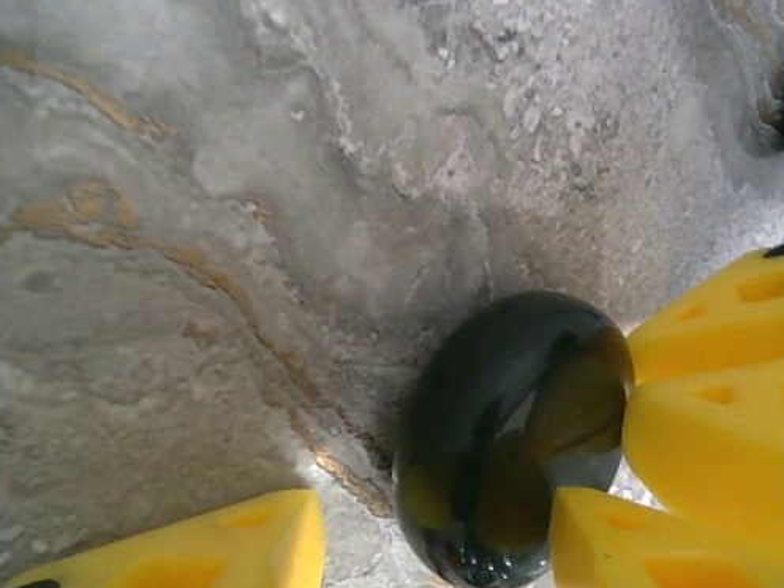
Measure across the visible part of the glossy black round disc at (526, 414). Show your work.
Physical span ≈ 4.7 cm
Opposite edges: (421, 555), (602, 313)
Apparent span = sqrt((602 - 421)^2 + (555 - 313)^2) = 302 px
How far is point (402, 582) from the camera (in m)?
0.112
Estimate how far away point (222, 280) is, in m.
0.072
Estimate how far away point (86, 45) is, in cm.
5.7
